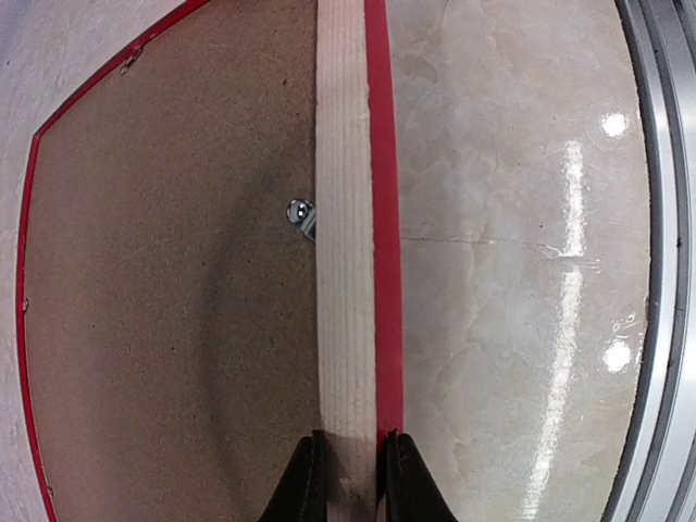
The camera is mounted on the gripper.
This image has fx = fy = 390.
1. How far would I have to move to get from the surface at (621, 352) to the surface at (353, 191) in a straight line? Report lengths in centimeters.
14.9 centimeters.
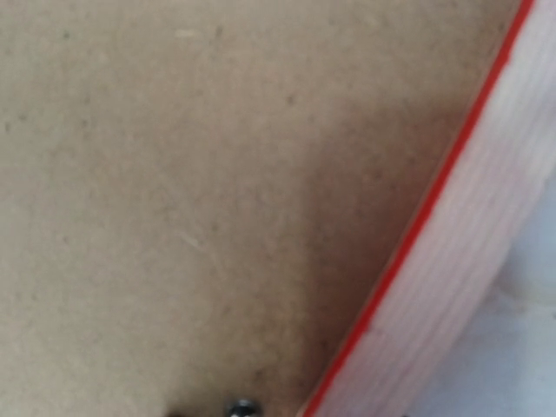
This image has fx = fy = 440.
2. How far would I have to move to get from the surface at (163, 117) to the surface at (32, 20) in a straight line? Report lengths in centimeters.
3.4 centimeters.
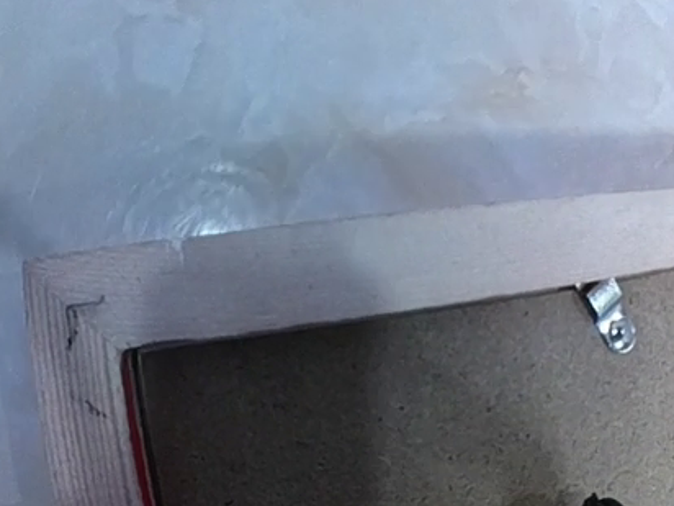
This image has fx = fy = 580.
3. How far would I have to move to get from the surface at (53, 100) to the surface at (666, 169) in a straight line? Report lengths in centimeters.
14.0 centimeters.
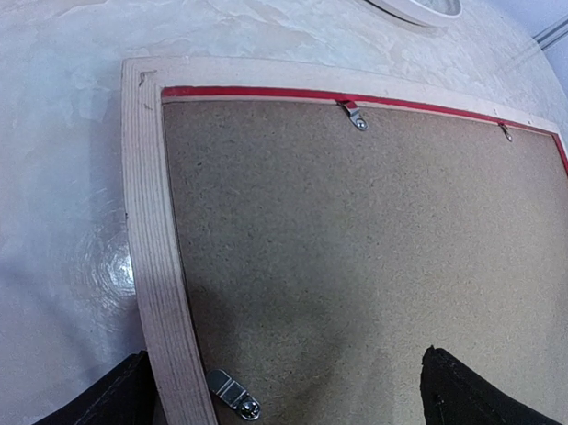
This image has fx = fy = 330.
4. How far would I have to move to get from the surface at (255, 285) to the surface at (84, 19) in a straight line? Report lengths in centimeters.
15.2 centimeters.
